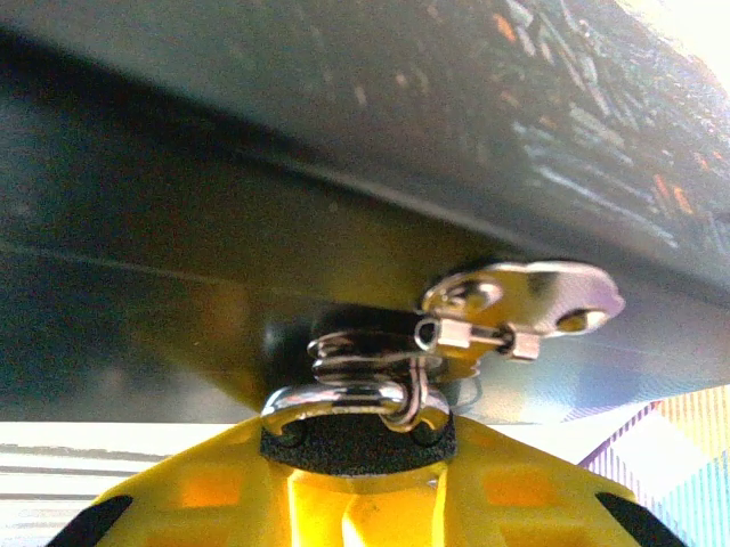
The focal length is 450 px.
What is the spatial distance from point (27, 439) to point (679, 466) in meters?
0.746

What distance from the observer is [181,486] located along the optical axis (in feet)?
0.217

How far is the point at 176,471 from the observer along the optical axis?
68 mm

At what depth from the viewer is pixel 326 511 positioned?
80mm

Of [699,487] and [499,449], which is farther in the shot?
[699,487]

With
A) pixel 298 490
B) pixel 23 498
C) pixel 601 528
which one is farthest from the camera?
pixel 23 498

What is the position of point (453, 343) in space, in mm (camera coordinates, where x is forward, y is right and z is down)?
(52, 11, 8)

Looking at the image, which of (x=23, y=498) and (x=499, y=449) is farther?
(x=23, y=498)

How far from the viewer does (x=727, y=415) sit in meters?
0.588

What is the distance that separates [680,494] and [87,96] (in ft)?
2.600

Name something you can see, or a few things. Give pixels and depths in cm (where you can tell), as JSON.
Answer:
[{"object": "padlock", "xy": [353, 439], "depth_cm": 7.2}, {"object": "silver shackle", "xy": [337, 399], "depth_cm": 6.2}, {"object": "shiny metal hasp", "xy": [525, 298]}]

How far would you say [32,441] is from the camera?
0.280 m

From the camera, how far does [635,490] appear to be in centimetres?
63.9

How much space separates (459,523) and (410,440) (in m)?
0.017

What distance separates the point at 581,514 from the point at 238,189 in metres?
0.058

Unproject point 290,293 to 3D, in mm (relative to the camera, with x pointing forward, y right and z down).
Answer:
(50, -8, 2)

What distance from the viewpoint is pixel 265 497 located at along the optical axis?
0.062 metres

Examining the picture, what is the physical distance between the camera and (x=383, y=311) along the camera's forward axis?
0.055 meters
